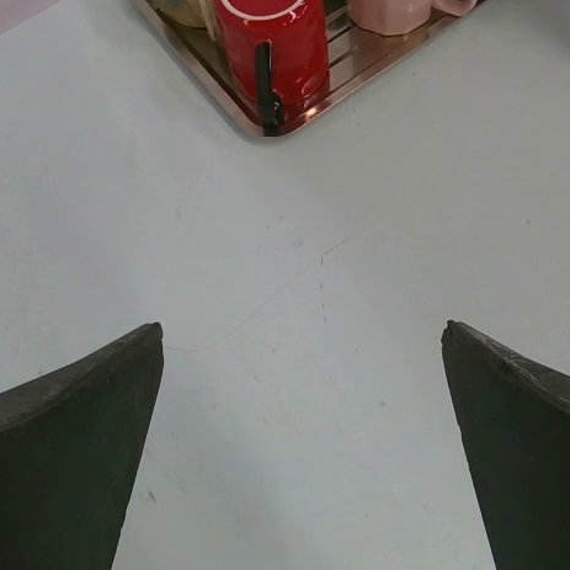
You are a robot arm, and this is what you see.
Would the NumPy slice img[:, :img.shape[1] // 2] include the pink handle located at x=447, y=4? no
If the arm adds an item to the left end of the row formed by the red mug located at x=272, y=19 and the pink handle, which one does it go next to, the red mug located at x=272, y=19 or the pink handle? the red mug
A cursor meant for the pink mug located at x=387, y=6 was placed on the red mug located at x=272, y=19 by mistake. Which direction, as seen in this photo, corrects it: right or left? right
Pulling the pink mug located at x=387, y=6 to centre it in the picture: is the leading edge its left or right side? left
